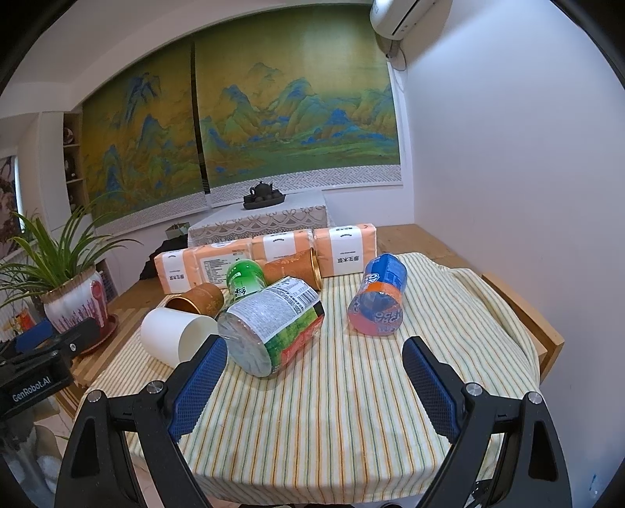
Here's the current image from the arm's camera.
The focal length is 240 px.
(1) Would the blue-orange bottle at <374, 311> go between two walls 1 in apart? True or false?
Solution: false
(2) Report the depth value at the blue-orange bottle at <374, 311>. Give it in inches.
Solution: 11.0 in
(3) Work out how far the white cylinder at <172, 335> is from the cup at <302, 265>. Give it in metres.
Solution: 0.226 m
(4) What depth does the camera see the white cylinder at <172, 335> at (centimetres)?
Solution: 22.3 cm
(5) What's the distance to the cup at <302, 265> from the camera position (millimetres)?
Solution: 385 mm
